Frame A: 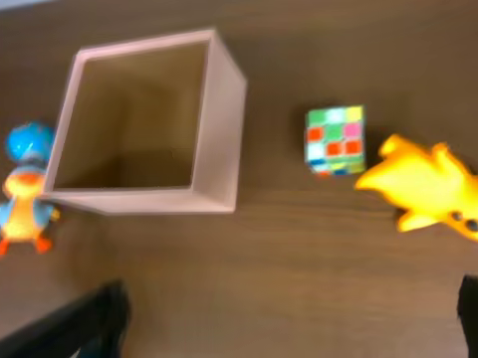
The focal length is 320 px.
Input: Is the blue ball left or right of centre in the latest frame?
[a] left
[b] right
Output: a
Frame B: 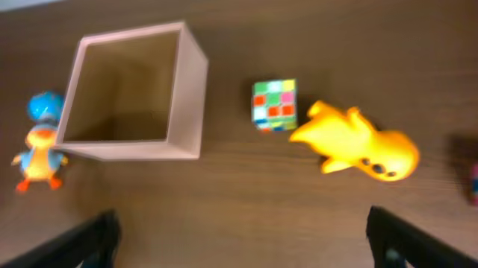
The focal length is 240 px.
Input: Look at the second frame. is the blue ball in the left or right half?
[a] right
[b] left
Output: b
